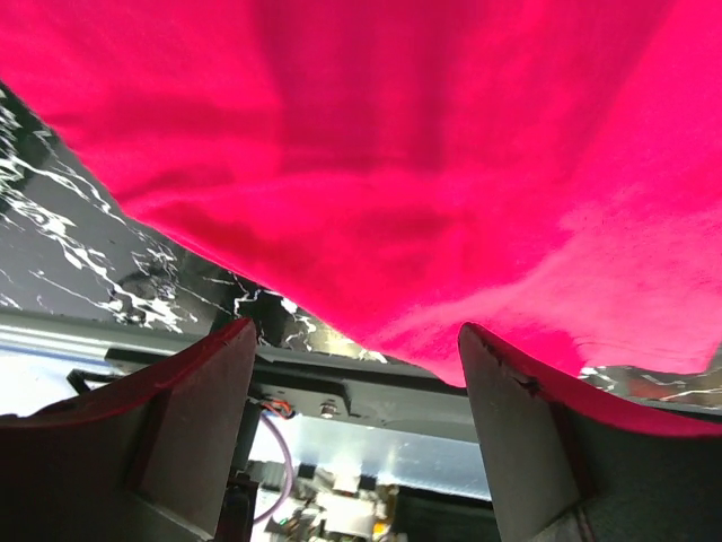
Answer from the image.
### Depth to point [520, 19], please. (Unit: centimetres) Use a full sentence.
The camera sees point [520, 19] at a depth of 9 centimetres.

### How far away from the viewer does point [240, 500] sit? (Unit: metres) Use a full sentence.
The camera is separated from point [240, 500] by 0.30 metres.

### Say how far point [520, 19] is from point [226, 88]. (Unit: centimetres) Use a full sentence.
The vector from point [520, 19] to point [226, 88] has a length of 7 centimetres.

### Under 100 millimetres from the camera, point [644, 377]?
no

